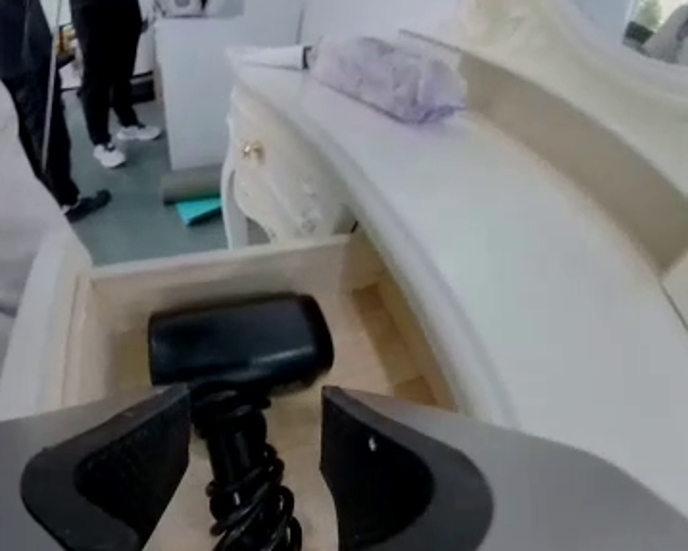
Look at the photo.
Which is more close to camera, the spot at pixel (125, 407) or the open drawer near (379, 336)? spot at pixel (125, 407)
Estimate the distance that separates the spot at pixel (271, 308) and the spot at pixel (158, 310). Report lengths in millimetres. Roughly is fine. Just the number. 89
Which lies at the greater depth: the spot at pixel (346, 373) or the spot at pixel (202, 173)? spot at pixel (202, 173)
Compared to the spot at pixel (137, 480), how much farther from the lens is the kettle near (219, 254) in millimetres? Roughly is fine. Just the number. Not found.
